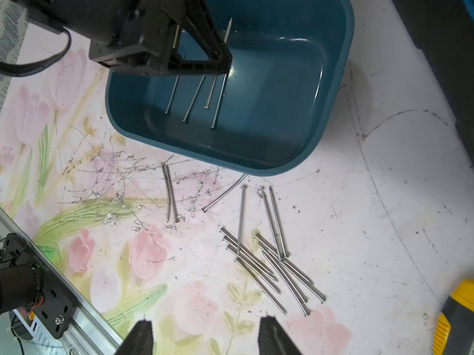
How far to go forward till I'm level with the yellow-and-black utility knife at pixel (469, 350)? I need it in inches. approximately 2.3 in
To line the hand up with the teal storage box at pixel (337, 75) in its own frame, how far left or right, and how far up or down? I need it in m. 0.105 m to the right and 0.080 m up
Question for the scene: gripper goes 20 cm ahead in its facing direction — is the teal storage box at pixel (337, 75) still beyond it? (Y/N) N
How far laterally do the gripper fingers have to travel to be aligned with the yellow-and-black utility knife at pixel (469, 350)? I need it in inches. 8.2 in to the right
